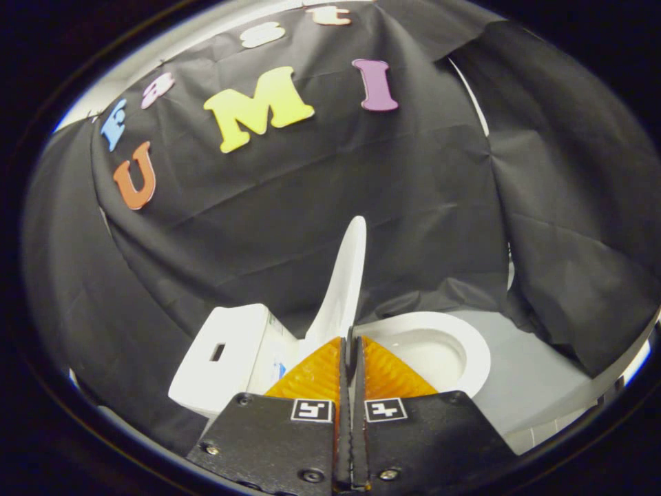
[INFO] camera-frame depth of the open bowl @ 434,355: 410 millimetres.
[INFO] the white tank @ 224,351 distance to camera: 394 millimetres.
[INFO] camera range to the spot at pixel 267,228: 933 millimetres.
